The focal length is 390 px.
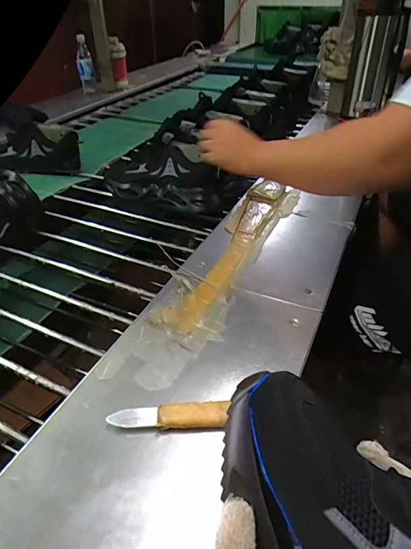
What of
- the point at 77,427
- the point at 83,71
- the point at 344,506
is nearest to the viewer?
the point at 344,506

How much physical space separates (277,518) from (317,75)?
1.404 metres

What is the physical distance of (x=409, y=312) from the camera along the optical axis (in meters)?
0.669

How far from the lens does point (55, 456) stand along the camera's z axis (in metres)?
0.396

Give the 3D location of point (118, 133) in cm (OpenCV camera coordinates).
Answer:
(-29.3, -47.6, 131.9)

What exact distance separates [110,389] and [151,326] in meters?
0.111

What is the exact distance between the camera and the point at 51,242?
786 mm

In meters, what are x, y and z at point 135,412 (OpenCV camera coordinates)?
(-0.077, 0.150, 0.424)

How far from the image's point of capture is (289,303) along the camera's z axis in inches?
22.52

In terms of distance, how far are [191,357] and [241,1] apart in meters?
2.557

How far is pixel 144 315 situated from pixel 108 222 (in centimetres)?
34.5

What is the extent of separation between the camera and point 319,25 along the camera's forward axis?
7.298ft

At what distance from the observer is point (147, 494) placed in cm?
36.2

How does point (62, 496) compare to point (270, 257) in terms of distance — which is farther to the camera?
point (270, 257)

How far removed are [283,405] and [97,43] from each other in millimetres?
1674

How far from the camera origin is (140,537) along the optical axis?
1.100 feet

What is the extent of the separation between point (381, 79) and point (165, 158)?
2.160 ft

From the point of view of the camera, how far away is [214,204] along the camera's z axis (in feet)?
2.677

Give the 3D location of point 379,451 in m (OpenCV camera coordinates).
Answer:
(0.135, 0.138, 0.303)

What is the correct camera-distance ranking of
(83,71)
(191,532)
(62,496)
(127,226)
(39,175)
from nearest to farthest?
(191,532), (62,496), (127,226), (39,175), (83,71)

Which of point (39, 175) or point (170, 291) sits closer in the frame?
point (170, 291)

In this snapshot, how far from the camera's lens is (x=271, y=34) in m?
2.306

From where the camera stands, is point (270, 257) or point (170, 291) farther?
point (270, 257)
